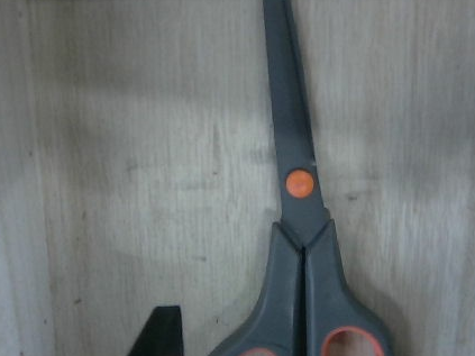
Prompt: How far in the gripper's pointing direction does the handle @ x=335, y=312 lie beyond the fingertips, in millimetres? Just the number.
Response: 28

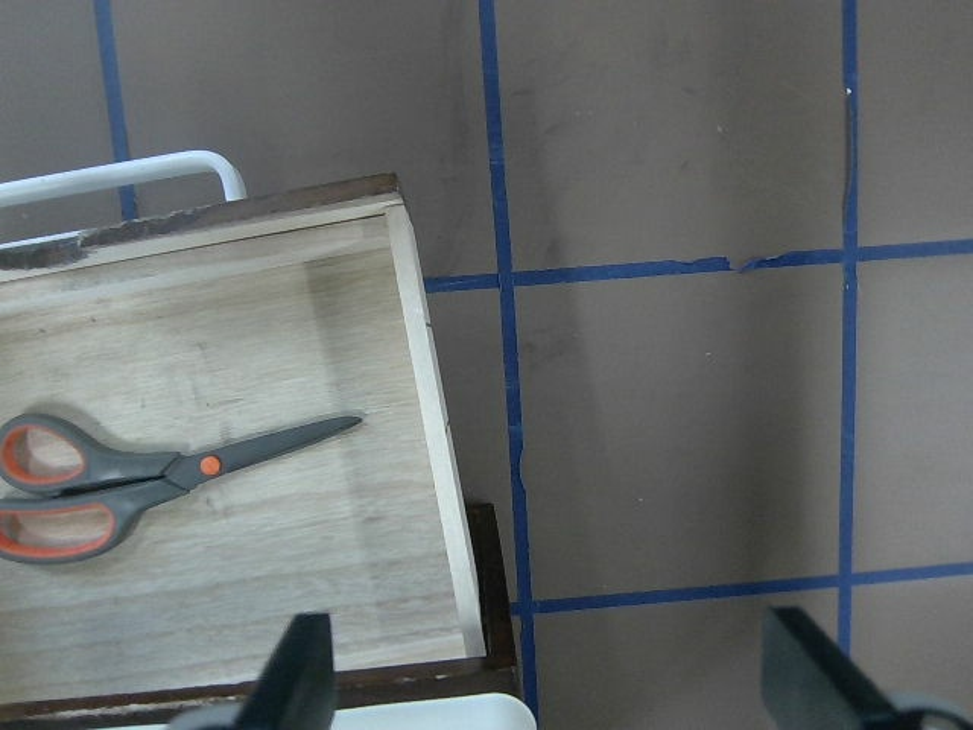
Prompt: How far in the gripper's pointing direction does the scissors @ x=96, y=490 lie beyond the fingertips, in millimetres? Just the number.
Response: 204

